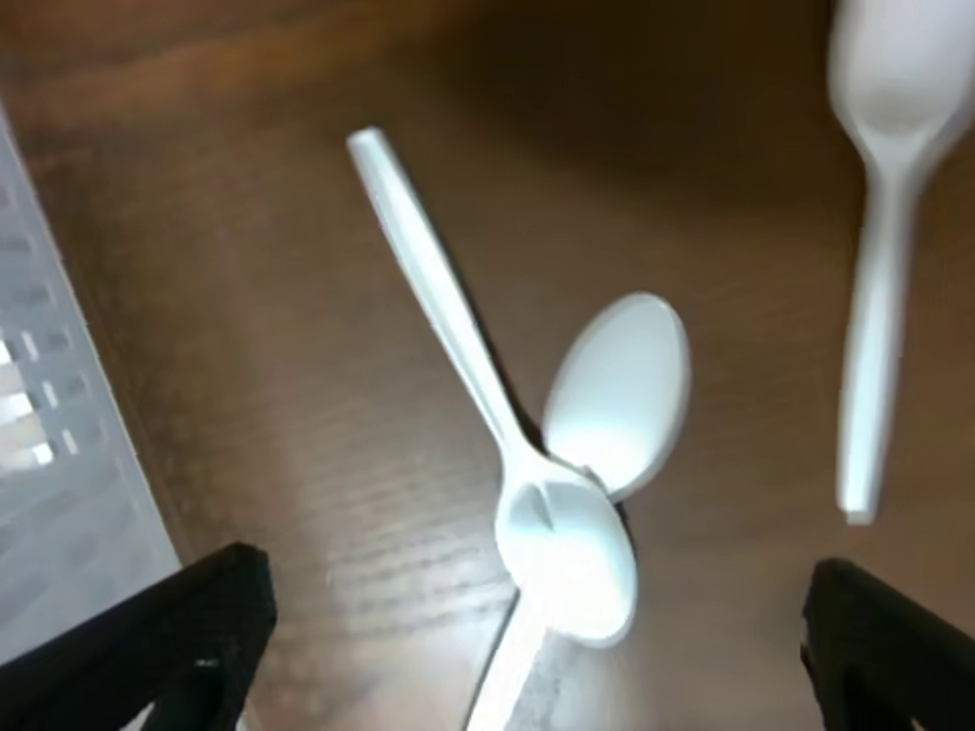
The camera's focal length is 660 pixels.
**Question:** Distance from the jaw tips to the white utensil handle at column 407, row 226 along the approach axis? In cm, please.
**Answer:** 11.6 centimeters

**Question:** left or right of the jaws: the white spoon at column 917, row 47
**Answer:** Right

**Question:** What's the depth to the white spoon at column 917, row 47? In cm, please.
**Answer:** 17.0 centimeters

**Question:** Camera view: the white utensil handle at column 407, row 226 left or right of the gripper?
**Answer:** Left

**Question:** How far is the white utensil handle at column 407, row 226 displaced vertically from the end effector's aim, in the end effector frame? In cm, please.
**Answer:** 2.8 centimeters up

